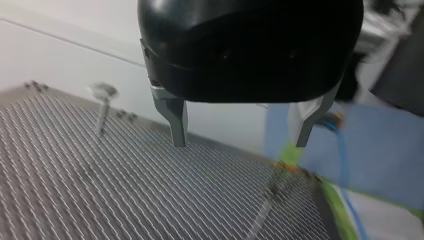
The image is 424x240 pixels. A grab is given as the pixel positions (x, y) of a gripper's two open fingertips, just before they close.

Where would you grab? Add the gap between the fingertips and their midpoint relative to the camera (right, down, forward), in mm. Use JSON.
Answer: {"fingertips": [[259, 199], [275, 215]], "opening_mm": 36, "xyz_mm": [76, 114, 447]}

